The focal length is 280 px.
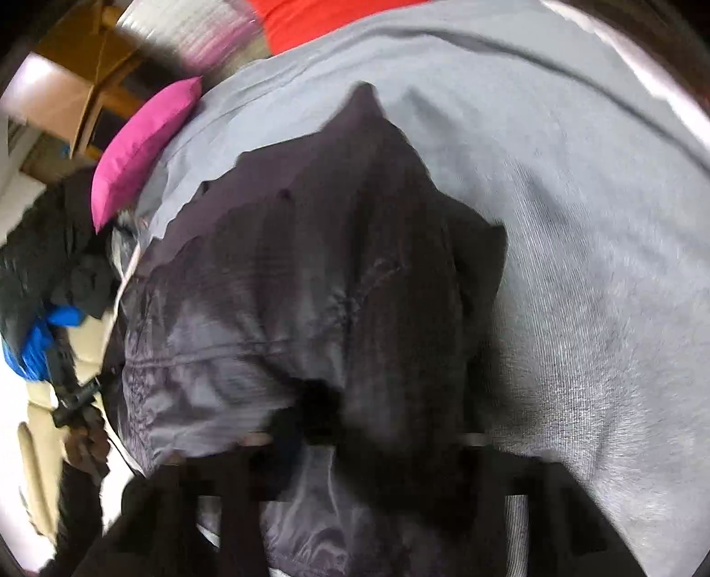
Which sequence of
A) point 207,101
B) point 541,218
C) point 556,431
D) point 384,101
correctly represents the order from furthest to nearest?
point 207,101, point 384,101, point 541,218, point 556,431

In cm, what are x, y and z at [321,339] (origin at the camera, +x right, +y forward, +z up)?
(-1.3, 11.1, -2.0)

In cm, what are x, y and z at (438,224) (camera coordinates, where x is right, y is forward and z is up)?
(3.7, 11.9, 2.9)

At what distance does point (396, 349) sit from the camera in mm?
93

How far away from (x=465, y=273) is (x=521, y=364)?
5.9 cm

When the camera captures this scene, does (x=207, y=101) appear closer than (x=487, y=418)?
No

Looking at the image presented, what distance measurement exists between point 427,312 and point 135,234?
0.862m

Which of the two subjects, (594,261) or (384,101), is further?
(384,101)

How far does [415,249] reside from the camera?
0.109 metres

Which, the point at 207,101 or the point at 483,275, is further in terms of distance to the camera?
the point at 207,101

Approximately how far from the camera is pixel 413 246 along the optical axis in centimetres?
11.0

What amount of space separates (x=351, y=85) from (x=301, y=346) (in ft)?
1.018

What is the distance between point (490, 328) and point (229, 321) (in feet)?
0.438

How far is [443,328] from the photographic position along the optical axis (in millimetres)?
96

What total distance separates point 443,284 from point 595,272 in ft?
0.318

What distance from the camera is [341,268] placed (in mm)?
115

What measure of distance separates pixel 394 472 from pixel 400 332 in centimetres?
4.7

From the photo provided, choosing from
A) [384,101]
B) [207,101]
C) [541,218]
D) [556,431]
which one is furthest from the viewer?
[207,101]

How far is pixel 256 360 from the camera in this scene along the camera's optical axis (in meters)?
0.120

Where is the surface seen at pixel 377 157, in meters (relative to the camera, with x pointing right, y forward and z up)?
(0.012, 0.144, 0.073)

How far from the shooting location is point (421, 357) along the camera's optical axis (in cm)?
9.0

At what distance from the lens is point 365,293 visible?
10.9 centimetres

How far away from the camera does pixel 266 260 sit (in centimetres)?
12.9
